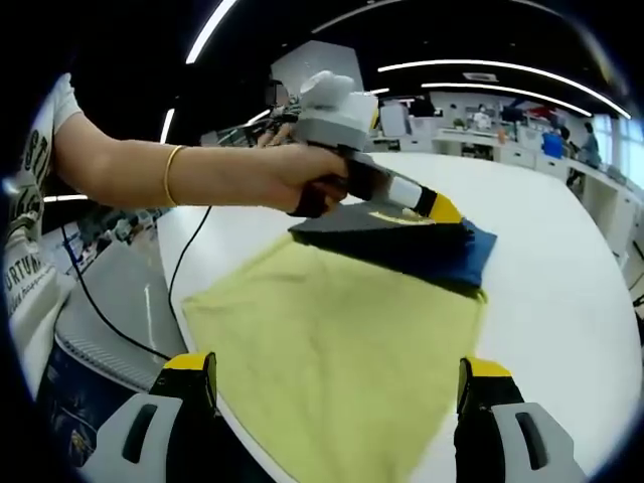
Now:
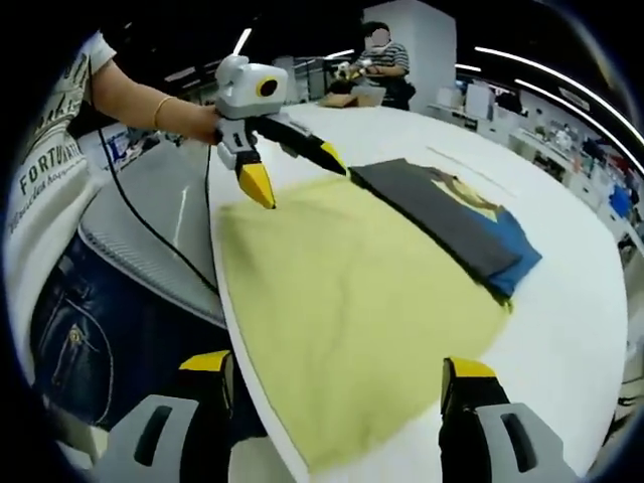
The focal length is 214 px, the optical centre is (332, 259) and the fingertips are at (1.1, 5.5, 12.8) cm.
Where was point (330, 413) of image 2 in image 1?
[346, 463]
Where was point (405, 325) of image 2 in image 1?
[386, 356]
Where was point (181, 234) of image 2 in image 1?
[155, 335]
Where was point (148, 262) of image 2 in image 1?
[129, 365]
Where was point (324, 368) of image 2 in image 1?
[324, 423]
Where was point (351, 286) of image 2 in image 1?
[323, 339]
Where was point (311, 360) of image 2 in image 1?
[309, 420]
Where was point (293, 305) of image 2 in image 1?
[275, 376]
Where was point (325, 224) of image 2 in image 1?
[282, 290]
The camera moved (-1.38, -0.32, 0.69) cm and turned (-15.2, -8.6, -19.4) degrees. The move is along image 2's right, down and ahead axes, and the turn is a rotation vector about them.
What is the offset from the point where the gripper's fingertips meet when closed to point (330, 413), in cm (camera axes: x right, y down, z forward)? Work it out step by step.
Same point in image 1: (346, 463)
Lens distortion: too large to triangulate
Estimated depth ≈ 12.7 cm
Right of the camera ≈ -0.1 cm
Down from the camera ≈ 11.3 cm
Offset = (right, down, depth) - fingertips = (-0.1, 11.3, 12.7) - (1.1, 5.5, 12.8) = (-1.2, 5.8, -0.1) cm
Between the fingers? no
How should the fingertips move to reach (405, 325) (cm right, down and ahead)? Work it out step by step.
Same point in image 1: (386, 356)
Lens distortion: too large to triangulate
Estimated depth ≈ 17.4 cm
Right of the camera ≈ 6.3 cm
Down from the camera ≈ 5.8 cm
Offset = (right, down, depth) - fingertips = (6.3, 5.8, 17.4) - (1.1, 5.5, 12.8) = (5.2, 0.3, 4.6) cm
Between the fingers? no
